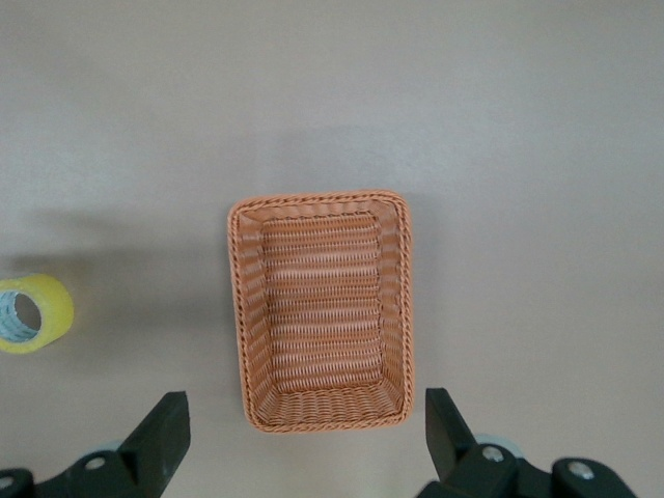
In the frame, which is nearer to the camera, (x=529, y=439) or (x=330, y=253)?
(x=330, y=253)

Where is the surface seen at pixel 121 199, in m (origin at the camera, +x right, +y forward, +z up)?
(-0.315, 0.592, 0.076)

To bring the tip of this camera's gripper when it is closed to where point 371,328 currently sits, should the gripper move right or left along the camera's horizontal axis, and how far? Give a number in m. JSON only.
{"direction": "right", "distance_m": 0.068}

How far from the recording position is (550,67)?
1.862ft

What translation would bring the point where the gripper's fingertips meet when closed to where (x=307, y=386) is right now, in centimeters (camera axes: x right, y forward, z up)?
(-3.2, 46.7, -15.4)

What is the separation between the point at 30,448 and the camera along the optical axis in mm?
646

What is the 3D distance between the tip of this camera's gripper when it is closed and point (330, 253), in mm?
441

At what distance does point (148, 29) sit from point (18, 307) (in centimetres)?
46.2

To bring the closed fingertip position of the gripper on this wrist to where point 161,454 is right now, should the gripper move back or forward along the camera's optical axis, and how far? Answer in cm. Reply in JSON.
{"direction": "back", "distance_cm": 3.9}

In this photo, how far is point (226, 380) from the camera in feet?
2.077

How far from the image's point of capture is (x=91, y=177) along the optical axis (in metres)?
0.587

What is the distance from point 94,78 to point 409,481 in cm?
78.9

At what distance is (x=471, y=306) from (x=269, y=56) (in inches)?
18.66

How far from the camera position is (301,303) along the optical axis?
61.1cm

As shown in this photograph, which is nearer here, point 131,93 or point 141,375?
point 131,93

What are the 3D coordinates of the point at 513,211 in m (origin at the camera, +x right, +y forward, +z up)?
(0.266, 0.597, 0.059)

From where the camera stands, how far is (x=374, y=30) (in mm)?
559

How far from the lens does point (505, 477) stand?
9.5cm

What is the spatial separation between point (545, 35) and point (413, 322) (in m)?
0.454

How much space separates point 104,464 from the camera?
10.2 cm

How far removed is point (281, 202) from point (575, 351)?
511mm

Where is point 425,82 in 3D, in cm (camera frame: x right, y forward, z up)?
(13.0, 57.0, 24.0)

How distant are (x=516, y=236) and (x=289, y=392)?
42.4 cm

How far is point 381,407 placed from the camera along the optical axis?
597 millimetres
